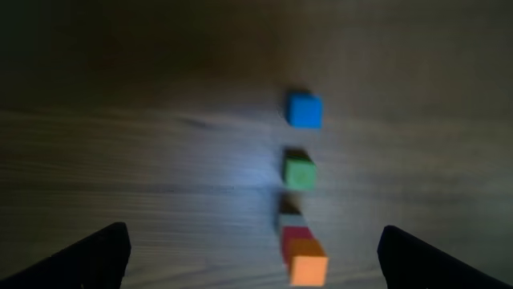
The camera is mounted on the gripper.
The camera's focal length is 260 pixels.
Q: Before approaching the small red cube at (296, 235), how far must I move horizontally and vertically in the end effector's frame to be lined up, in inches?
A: 1.3 inches right, 3.9 inches down
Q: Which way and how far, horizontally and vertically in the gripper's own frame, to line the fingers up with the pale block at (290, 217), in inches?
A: 1.3 inches right, 4.4 inches down
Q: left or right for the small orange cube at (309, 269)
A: right
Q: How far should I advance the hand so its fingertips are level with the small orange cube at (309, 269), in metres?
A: 0.068 metres
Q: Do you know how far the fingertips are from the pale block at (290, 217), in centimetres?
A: 17.9 centimetres
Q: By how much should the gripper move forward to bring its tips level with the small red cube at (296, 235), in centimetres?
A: 10.0 centimetres
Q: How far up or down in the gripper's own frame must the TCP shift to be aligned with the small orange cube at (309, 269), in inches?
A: 3.9 inches down
